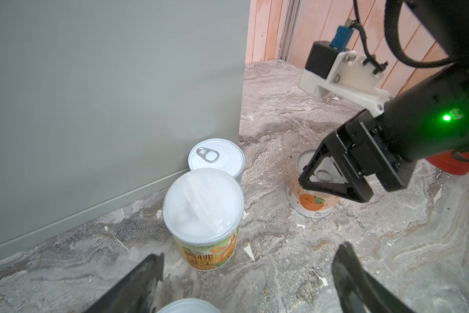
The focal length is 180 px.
Does the orange can located at (311, 201) appear on the left or right relative to the tool tip?
=> right
The orange can located at (311, 201): how far in front of the fingers, along the direction the hand points? I need it in centimetres. Digits only.
=> 12.8
Going 3.5 centimeters along the direction the fingers point: short of the peach can located at (203, 203) still? (Y/N)
=> Y.
Does the peach can located at (203, 203) appear on the right-hand side relative to the gripper? (Y/N)
=> N.
